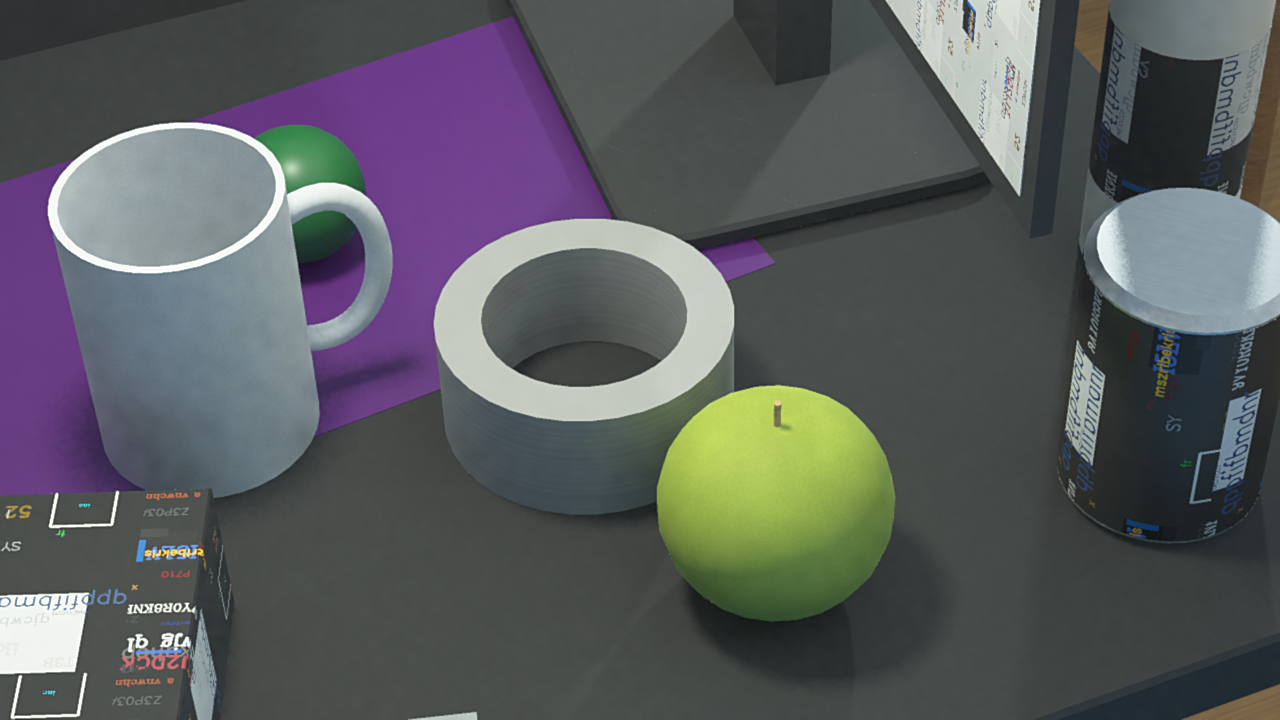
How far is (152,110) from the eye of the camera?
110.0cm

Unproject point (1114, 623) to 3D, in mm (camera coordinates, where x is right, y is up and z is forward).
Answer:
(165, -92, 874)

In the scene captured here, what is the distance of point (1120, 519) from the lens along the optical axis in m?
0.90

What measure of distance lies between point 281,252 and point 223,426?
7.0cm

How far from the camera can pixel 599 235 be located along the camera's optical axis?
957 millimetres

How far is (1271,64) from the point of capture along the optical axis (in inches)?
90.70

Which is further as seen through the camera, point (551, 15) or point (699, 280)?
point (551, 15)

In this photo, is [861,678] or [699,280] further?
[699,280]

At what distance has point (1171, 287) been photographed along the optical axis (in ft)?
2.74

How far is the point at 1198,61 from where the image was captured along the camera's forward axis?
3.016ft

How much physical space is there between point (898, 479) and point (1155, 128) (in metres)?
0.17

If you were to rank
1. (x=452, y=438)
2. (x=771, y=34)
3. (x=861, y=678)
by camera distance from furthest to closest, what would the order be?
(x=771, y=34) > (x=452, y=438) > (x=861, y=678)

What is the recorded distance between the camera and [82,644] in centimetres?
80.0

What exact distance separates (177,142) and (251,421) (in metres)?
0.10

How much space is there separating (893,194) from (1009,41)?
24.4 centimetres

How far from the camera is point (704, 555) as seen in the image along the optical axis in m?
0.84

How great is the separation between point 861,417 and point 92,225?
29.4 centimetres

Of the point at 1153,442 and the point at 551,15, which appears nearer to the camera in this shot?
the point at 1153,442

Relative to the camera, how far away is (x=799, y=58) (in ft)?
3.54

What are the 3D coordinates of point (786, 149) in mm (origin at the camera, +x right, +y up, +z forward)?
(61, 88, 1054)

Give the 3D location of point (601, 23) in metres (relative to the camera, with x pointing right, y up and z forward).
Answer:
(-0.017, 0.150, 1.122)

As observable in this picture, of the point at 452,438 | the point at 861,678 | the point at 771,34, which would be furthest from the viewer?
the point at 771,34

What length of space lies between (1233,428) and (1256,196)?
161.1 centimetres
